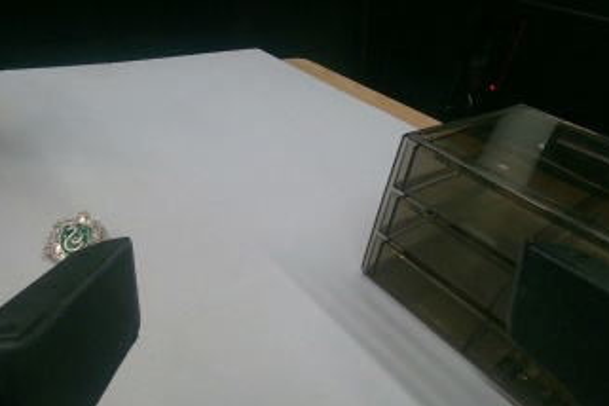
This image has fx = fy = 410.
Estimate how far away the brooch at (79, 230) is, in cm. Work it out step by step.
Physical size ≈ 3.6 cm
Edge pixels: (47, 247), (99, 221)
Apparent size = √((99 − 47)² + (247 − 221)²) = 58 px
Depth = focal length × physical size ÷ apparent size = 410 × 3.6 ÷ 58 = 25.4 cm
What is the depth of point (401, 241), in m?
0.250
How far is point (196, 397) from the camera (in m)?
0.202
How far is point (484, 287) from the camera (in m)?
0.214
